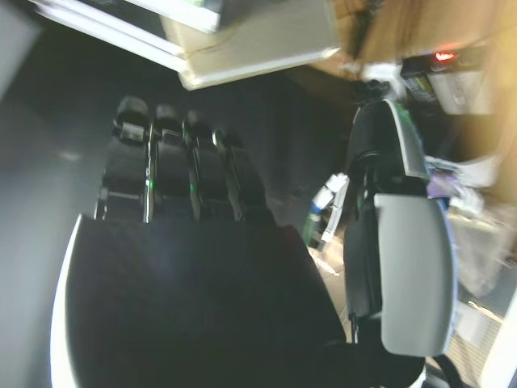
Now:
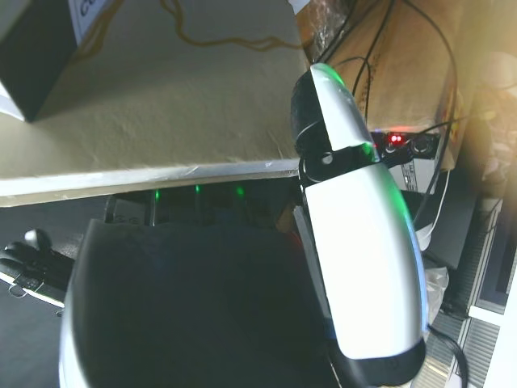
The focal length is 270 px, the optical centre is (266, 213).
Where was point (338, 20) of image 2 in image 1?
out of view
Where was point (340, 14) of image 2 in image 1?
out of view
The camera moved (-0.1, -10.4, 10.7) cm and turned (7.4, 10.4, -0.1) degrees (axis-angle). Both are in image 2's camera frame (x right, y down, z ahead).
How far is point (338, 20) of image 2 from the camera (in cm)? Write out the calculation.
Match in image 1: out of view, so can't triangulate
Depth by eye ≈ 75.6 cm
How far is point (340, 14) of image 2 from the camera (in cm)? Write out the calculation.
Match in image 1: out of view, so can't triangulate
Depth by eye ≈ 75.5 cm
